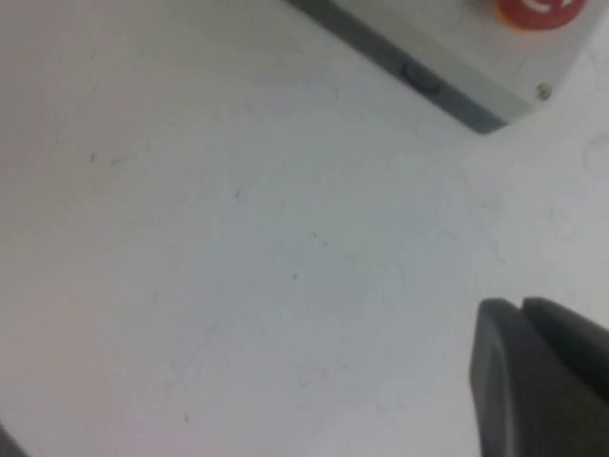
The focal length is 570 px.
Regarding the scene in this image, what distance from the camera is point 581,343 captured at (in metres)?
0.089

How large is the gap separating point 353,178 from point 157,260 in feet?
0.382

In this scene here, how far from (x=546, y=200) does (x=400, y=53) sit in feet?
0.385

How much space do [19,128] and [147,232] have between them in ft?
0.287

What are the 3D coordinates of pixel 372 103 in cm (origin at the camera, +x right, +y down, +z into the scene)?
(4.2, -7.3, 32.0)

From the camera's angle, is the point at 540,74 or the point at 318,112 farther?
the point at 318,112

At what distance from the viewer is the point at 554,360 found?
8.2 centimetres

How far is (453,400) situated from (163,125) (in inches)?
8.67

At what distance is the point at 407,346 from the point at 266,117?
149mm

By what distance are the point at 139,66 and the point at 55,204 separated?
8.7cm

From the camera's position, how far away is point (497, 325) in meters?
0.098

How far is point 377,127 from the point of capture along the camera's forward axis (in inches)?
12.59

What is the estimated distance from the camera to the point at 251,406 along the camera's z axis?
12.35 inches

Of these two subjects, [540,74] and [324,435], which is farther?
[324,435]

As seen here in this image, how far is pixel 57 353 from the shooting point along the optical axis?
309 mm

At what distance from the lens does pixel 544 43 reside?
26.9 centimetres

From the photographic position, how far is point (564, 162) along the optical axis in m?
0.327

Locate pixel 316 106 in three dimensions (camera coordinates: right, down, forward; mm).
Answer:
(11, -71, 318)

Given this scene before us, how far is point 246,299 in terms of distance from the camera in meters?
0.314

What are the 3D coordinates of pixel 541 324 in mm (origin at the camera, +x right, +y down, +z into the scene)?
(41, 15, 97)
